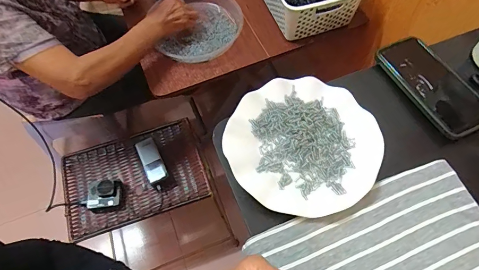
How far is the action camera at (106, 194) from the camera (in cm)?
80.3
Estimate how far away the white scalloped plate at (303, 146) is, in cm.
39.3
